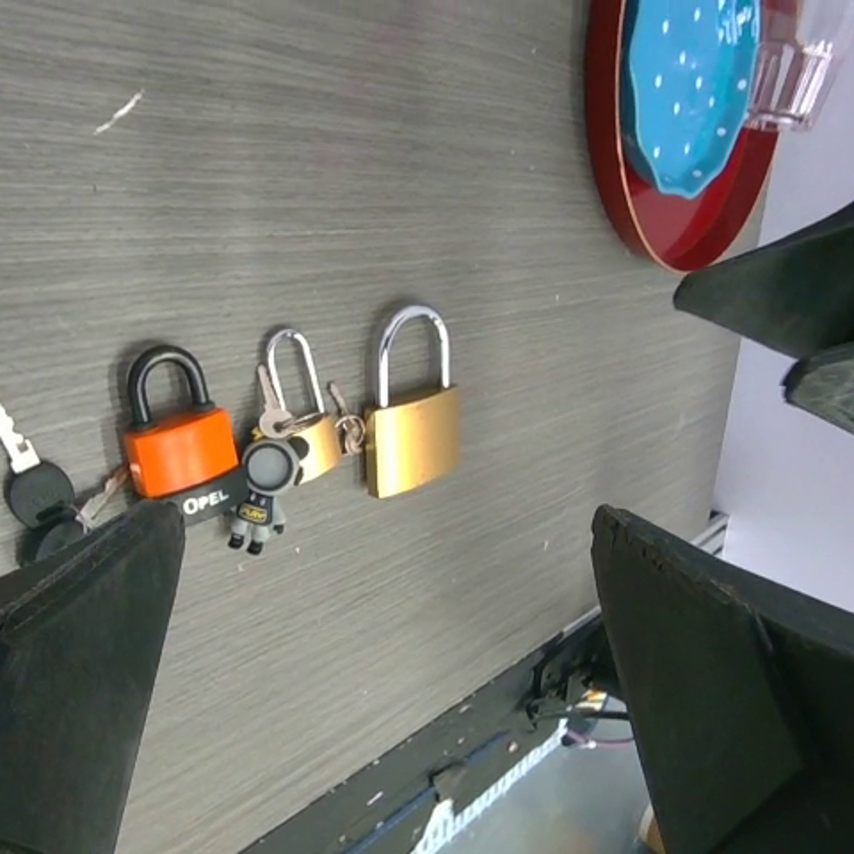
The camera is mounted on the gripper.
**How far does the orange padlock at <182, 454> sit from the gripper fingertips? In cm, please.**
Roughly 15.4 cm.

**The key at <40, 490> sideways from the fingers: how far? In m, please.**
Left: 0.130 m.

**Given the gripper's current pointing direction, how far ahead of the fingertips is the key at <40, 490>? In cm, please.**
Roughly 6.7 cm.

